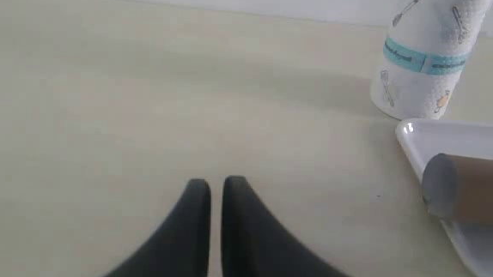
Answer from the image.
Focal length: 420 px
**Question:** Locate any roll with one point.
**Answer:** <432, 23>

